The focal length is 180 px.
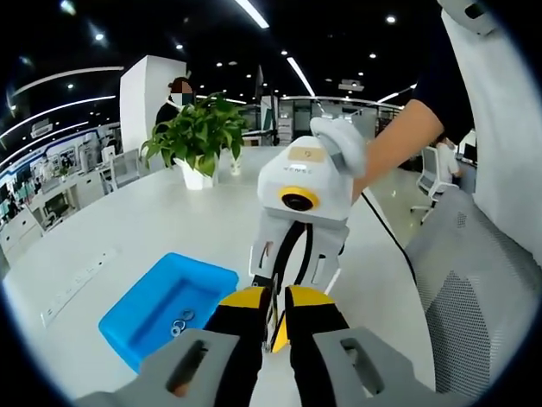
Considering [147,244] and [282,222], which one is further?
[147,244]

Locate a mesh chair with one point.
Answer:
(478,299)

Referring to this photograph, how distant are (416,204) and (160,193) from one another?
3.048 m

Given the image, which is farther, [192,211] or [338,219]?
[192,211]

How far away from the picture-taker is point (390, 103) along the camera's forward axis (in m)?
4.350

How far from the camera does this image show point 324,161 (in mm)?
113

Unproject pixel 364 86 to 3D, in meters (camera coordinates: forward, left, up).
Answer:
(4.242, -2.883, 3.628)

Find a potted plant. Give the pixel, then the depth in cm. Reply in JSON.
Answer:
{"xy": [198, 136], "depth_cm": 45.9}

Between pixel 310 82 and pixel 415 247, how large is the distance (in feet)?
19.265

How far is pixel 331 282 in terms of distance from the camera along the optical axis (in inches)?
5.42

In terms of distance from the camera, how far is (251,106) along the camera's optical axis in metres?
4.835

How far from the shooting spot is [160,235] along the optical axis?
360mm

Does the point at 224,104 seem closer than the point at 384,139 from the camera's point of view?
No

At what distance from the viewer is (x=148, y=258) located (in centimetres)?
28.5

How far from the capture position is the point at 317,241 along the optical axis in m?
0.154

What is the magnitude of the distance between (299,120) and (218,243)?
5.838 meters

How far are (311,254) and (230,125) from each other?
516mm

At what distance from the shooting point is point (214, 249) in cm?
32.4

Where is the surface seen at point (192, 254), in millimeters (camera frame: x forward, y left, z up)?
(308, 148, -95)
